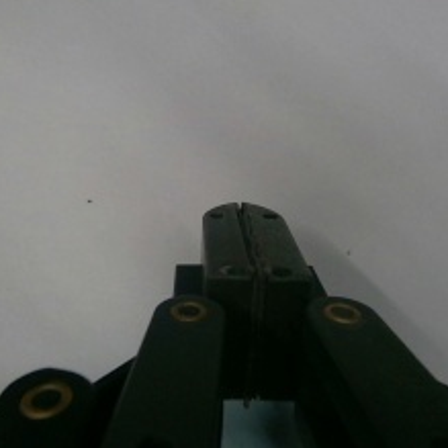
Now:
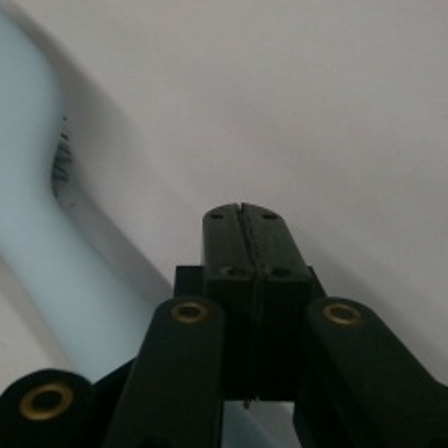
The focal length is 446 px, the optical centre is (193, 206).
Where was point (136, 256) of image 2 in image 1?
out of view
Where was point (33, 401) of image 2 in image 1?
on the gripper
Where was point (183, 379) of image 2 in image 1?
on the gripper
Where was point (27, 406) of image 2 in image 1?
on the gripper
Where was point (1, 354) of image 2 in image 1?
out of view
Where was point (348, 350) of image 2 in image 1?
on the gripper
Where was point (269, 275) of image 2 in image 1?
on the gripper
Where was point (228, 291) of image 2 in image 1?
on the gripper
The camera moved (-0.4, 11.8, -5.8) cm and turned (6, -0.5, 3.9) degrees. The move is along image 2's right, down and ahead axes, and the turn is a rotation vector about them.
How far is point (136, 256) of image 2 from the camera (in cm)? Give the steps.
In image 1: out of view, so can't triangulate
Depth: about 14.2 cm
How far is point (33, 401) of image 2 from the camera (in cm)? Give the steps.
In image 1: it moves with the camera, so can't triangulate
Depth: about 5.3 cm
